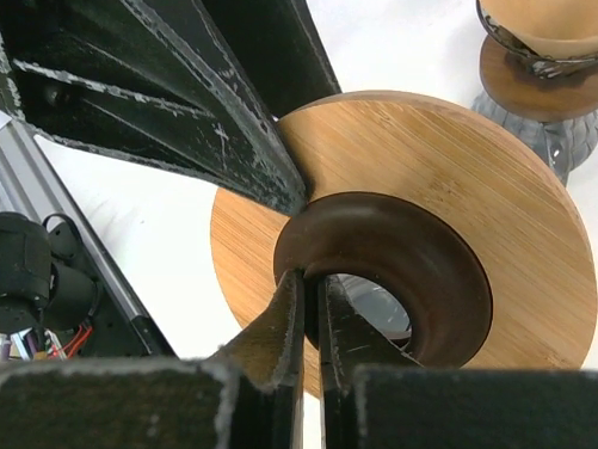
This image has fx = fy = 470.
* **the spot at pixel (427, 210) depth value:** 12.3 cm
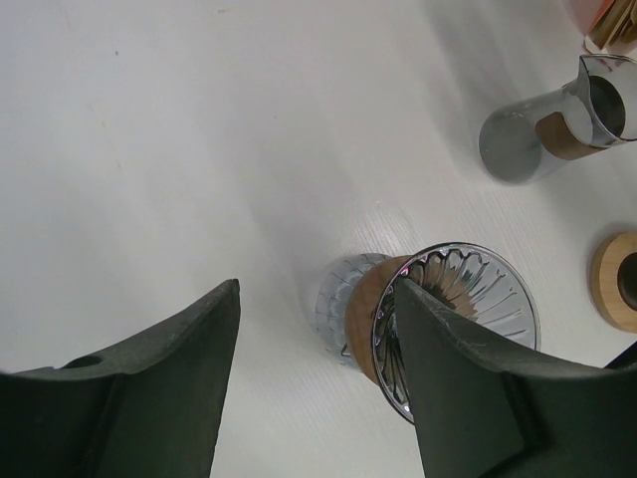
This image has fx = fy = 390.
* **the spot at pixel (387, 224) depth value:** 38.7 cm
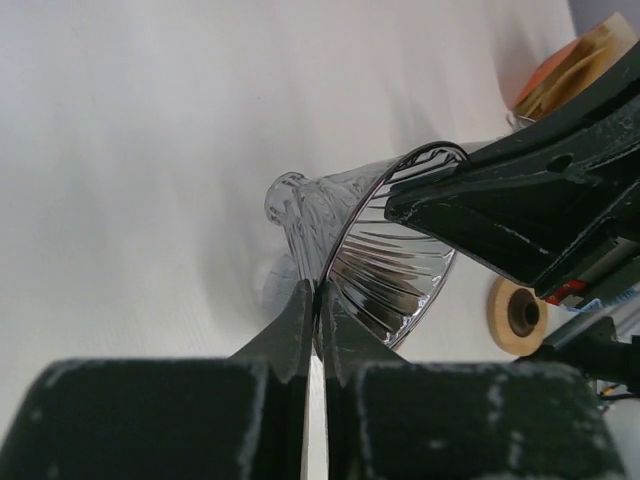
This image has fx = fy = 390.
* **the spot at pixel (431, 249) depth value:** 20.3 cm
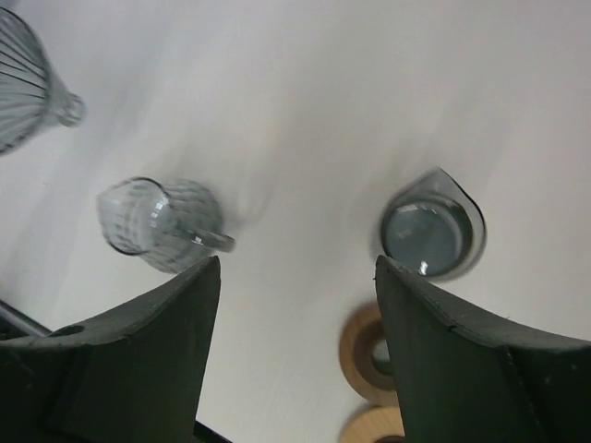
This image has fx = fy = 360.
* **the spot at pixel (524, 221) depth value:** 35.6 cm
